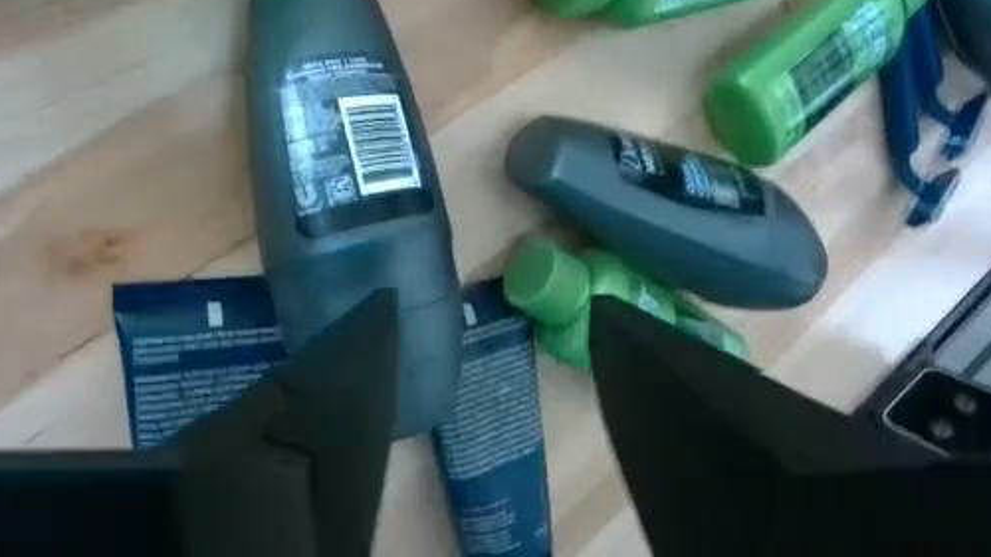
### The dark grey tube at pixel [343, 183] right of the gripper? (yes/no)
no

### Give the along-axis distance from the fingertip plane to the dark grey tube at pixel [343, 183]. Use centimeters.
3.4 centimeters

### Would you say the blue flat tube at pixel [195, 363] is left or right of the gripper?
left

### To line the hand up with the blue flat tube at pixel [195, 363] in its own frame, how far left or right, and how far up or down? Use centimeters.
left: 6.9 centimeters, then down: 3.3 centimeters

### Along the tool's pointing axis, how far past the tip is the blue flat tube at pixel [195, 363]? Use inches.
1.4 inches

